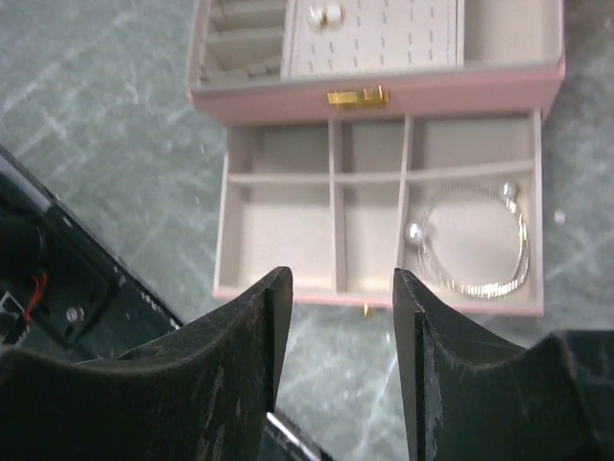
Q1. What's the spacing between the jaw tips and the pink jewelry box at column 337, row 168?
A. 28 cm
B. 9 cm
C. 16 cm
D. 5 cm
A1. C

Q2. After a 20 cm push forward along its pointing axis, is the end effector still shy of the pink jewellery box at column 459, row 57?
A. No
B. Yes
A2. A

Q3. By how much, and which way, is the pink jewellery box at column 459, row 57 off to the side of the gripper?
A. right by 6 cm
B. left by 6 cm
A3. A

